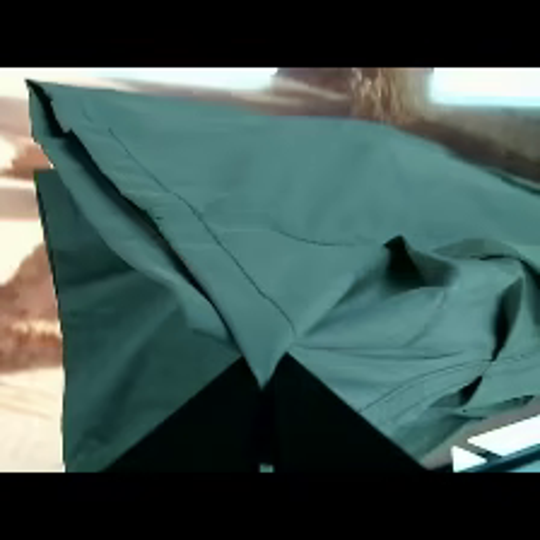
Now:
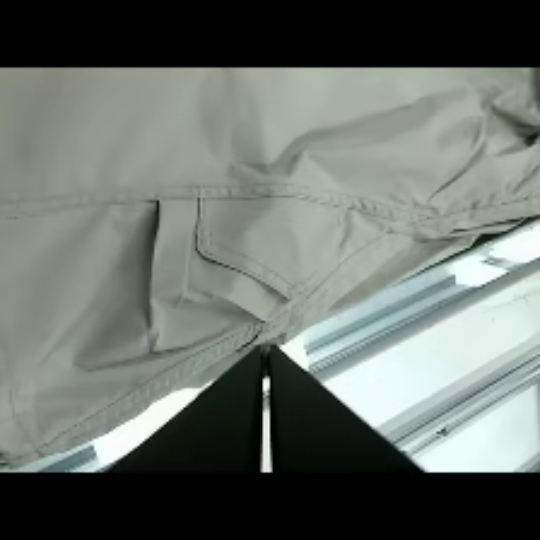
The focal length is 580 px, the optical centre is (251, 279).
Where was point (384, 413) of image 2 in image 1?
out of view
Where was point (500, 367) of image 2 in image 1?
out of view
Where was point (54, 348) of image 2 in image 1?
out of view
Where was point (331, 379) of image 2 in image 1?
out of view
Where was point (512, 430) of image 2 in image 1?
out of view
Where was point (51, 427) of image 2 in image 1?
out of view
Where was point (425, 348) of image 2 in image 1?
out of view
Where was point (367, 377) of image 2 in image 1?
out of view
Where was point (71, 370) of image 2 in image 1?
out of view
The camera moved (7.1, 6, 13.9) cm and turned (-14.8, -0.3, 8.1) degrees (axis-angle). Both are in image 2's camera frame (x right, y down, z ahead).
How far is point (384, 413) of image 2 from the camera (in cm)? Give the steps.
Same point in image 1: out of view, so can't triangulate
Estimated depth ≈ 44.4 cm
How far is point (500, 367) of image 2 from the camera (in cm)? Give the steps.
Same point in image 1: out of view, so can't triangulate
Estimated depth ≈ 49.6 cm
